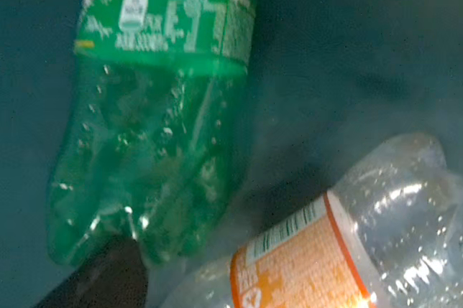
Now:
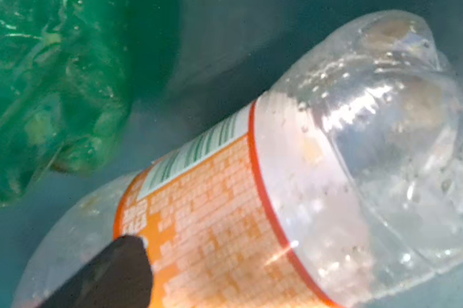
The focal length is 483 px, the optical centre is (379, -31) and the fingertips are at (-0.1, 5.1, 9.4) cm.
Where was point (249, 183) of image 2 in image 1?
[334, 245]
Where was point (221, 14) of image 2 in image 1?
[284, 138]
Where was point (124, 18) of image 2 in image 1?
[233, 136]
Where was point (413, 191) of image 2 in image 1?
[438, 252]
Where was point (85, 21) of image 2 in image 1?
[219, 137]
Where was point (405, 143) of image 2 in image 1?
[432, 219]
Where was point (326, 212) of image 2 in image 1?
[385, 263]
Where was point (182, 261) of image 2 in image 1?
[288, 302]
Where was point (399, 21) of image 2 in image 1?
[421, 138]
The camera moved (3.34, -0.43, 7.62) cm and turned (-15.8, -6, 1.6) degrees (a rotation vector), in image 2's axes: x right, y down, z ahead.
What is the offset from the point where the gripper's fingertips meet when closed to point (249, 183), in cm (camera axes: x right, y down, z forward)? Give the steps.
Same point in image 1: (334, 245)
Lens distortion: small
With the camera's turn undone = (334, 245) rotated by (15.8, 6, -1.6) degrees = (392, 89)
Disparity in x = 392 - 249 = 143 px
Pixels from centre = 392 - 379 = 13 px
Depth = (focal length * move right - pixels from centre * move ahead) / disparity = (483 * 3.34 - 13 * 7.62) / 143 = (1613.22 - 99.06) / 143 = 1514.16 / 143 = 10.6 cm
Right of the camera ~ -2.8 cm
Down from the camera ~ 4.4 cm
Offset = (right, down, depth) - fingertips = (-2.8, 4.4, 10.6) - (-0.1, 5.1, 9.4) = (-2.7, -0.7, 1.2) cm
Is that point where the fingertips would close? maybe
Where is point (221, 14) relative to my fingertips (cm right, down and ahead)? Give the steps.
Same point in image 1: (284, 138)
Lens distortion: small
With the camera's turn undone = (284, 138) rotated by (15.8, 6, -1.6) degrees = (342, -1)
Disparity in x = 342 - 221 = 121 px
Pixels from centre = 342 - 379 = -37 px
Depth = (focal length * move right - pixels from centre * move ahead) / disparity = (483 * 3.34 - (-37) * 7.62) / 121 = (1613.22 - (-281.94)) / 121 = 1895.16 / 121 = 15.7 cm
Right of the camera ~ -5.1 cm
Down from the camera ~ 1.3 cm
Offset = (right, down, depth) - fingertips = (-5.1, 1.3, 15.7) - (-0.1, 5.1, 9.4) = (-5.0, -3.8, 6.3) cm
Is that point where the fingertips would close? no
